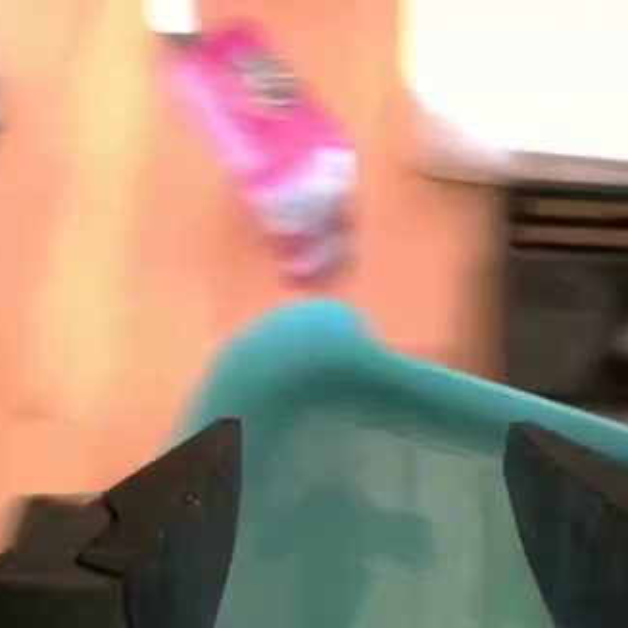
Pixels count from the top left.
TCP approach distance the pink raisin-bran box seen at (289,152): 14.0cm.
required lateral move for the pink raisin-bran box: Left.
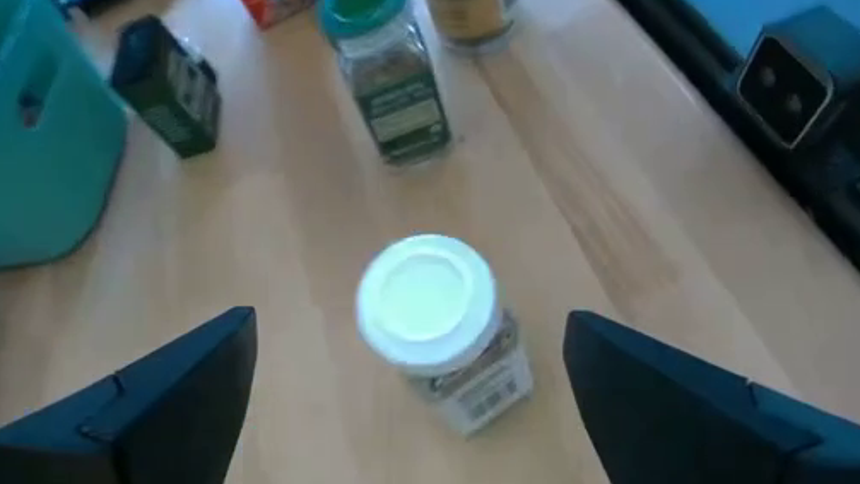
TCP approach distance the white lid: 6.2cm.
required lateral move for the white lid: Right.
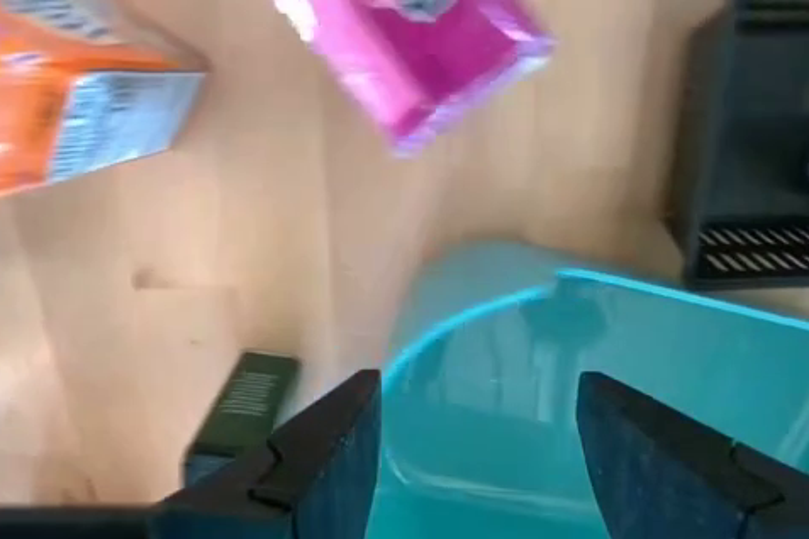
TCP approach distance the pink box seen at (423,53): 3.2cm.
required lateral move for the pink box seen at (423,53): Left.
